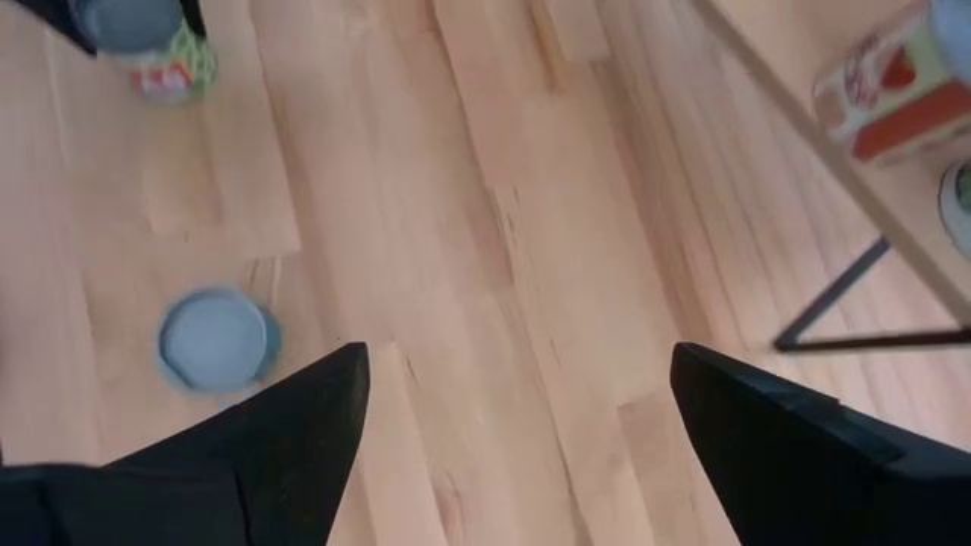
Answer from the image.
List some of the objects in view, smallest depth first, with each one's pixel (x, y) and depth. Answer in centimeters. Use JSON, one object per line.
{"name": "wooden shelf", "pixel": [785, 44], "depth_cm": 25.2}
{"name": "blue-grey round container", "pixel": [214, 338], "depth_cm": 29.7}

